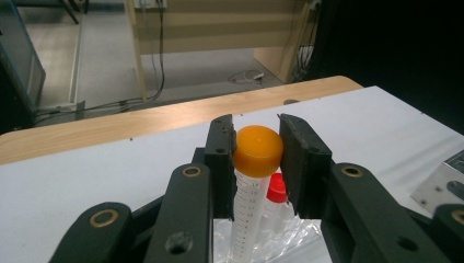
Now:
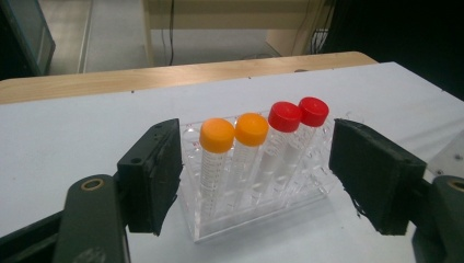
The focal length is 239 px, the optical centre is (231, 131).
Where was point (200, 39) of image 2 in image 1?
[190, 59]
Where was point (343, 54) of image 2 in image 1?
[328, 79]
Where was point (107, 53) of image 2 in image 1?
[98, 78]
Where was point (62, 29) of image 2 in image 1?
[52, 56]
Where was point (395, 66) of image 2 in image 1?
[378, 90]
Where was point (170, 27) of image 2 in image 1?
[160, 52]
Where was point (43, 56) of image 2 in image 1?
[33, 86]
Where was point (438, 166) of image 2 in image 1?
[421, 195]
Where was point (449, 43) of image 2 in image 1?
[425, 59]
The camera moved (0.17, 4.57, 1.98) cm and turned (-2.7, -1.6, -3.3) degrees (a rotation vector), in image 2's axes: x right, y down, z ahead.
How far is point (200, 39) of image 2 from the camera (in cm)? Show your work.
Same point in image 1: (190, 59)
Lens distortion: small
Without the rotation = (190, 59) rotated by (2.7, 1.6, 3.3) degrees = (201, 45)
Parallax in y = 45 - 39 = 6 px, too small to triangulate
Estimated depth ~ 219.7 cm
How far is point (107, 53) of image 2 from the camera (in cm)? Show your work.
Same point in image 1: (98, 78)
Lens distortion: small
Without the rotation = (98, 78) rotated by (2.7, 1.6, 3.3) degrees = (109, 60)
Parallax in y = 60 - 53 = 7 px, too small to triangulate
Estimated depth ~ 181.3 cm
